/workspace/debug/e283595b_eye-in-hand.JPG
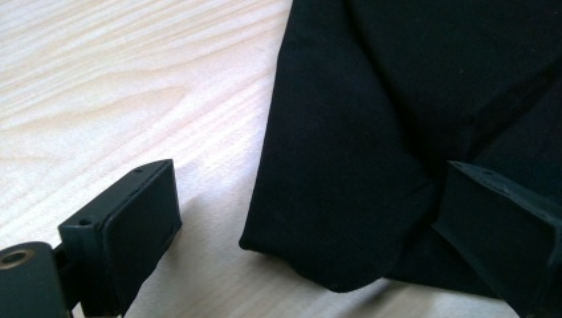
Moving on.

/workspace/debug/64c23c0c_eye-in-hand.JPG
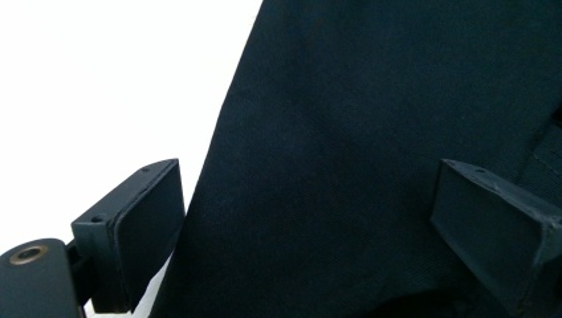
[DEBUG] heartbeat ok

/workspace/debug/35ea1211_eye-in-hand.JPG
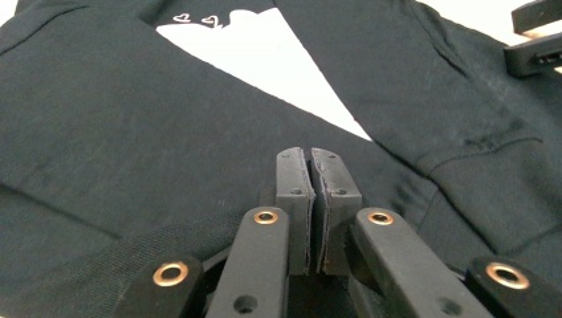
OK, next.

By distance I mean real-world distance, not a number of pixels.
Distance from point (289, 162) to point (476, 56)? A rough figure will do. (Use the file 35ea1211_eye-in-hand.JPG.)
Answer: Roughly 9 inches
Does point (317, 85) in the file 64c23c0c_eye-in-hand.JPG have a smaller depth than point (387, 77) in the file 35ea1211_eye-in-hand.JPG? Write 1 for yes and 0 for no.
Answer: 1
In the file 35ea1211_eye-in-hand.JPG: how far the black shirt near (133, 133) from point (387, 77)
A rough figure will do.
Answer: Roughly 7 inches
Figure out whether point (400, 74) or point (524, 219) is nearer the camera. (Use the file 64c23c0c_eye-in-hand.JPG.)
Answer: Point (524, 219)
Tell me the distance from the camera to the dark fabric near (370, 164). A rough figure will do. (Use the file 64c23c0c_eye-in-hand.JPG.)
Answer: Roughly 5 inches
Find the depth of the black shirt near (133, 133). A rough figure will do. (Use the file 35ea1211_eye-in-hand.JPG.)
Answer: Roughly 6 inches
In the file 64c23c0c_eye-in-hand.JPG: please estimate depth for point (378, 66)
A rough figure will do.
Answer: Roughly 6 inches
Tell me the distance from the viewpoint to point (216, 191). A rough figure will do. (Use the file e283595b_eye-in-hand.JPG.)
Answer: Roughly 4 inches
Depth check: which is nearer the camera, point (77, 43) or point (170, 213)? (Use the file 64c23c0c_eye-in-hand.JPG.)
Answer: Point (170, 213)
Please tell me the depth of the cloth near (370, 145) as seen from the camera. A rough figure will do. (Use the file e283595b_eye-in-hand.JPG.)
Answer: Roughly 4 inches
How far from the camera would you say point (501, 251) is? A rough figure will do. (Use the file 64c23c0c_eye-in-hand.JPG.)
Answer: Roughly 3 inches
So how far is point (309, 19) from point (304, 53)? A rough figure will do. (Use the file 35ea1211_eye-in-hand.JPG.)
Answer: Roughly 2 inches
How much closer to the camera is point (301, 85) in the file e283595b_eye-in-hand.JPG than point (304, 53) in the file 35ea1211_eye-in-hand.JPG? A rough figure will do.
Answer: 4 inches
